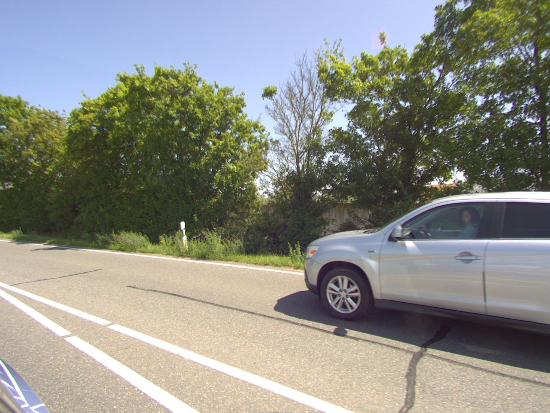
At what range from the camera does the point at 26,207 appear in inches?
864

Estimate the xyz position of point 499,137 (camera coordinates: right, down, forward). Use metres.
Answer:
(5.03, -1.50, 7.56)

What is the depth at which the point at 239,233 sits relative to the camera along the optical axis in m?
11.6

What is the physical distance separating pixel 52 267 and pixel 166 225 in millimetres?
5234

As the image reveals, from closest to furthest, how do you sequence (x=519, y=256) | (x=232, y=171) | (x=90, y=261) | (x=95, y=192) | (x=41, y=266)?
(x=519, y=256) < (x=41, y=266) < (x=90, y=261) < (x=232, y=171) < (x=95, y=192)

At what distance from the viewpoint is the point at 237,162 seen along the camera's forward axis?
1417 centimetres

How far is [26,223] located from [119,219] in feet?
31.6

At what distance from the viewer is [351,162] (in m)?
9.92

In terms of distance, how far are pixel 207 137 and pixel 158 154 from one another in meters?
3.69

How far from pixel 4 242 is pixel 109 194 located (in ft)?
18.6

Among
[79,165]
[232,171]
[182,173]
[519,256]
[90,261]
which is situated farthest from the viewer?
[79,165]

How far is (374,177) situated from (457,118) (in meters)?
2.62

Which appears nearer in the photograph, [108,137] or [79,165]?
[108,137]

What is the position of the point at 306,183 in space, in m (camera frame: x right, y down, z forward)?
(0.98, -0.70, 10.61)

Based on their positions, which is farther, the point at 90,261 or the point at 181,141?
the point at 181,141

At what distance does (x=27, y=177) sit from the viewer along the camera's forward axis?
2299 cm

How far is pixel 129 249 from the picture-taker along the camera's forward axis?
12.0m

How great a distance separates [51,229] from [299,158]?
17.1 meters

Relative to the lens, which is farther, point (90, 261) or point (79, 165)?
point (79, 165)

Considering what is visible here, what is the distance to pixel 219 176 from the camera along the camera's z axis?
12884 millimetres

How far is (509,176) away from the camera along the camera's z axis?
290 inches

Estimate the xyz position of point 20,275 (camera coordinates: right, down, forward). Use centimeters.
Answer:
(-588, 154, 806)

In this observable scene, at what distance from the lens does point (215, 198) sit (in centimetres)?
1421
